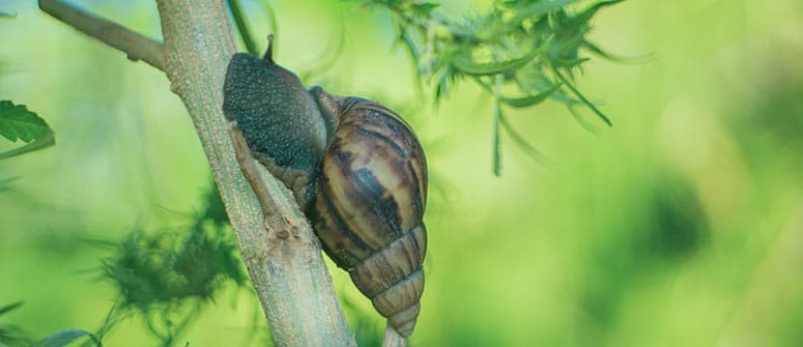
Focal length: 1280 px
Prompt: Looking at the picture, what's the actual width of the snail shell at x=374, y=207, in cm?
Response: 3.7 cm

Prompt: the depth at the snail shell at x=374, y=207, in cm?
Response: 42.0 cm

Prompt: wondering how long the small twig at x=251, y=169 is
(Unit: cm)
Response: 2.8 cm

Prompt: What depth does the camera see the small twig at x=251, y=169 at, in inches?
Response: 14.1 in

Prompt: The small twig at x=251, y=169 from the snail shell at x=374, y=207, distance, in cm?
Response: 7.2 cm

